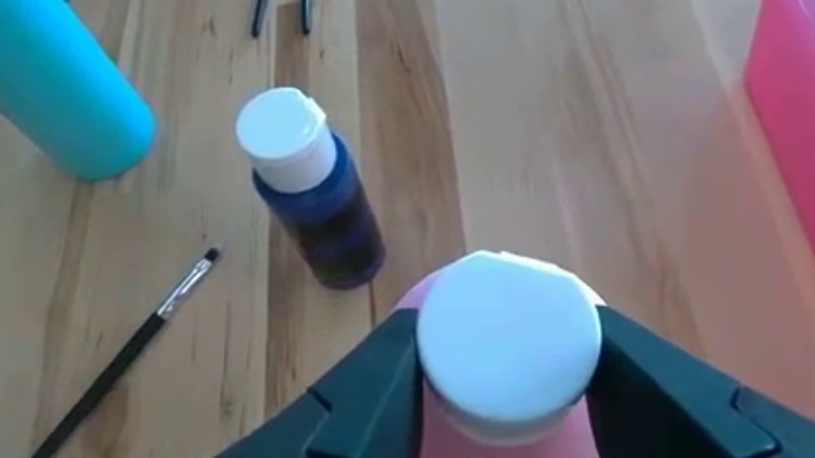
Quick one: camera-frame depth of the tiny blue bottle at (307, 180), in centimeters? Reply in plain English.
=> Looking through the camera, the tiny blue bottle at (307, 180) is about 19.9 cm away.
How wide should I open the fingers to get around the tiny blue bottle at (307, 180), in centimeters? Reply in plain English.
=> Measured across, the tiny blue bottle at (307, 180) comes to 3.1 cm.
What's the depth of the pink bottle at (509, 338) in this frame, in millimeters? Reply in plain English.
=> The camera sees the pink bottle at (509, 338) at a depth of 91 mm.
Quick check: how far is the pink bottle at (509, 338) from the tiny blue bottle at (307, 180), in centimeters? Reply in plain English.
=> Going straight from the pink bottle at (509, 338) to the tiny blue bottle at (307, 180) covers 12.5 cm.
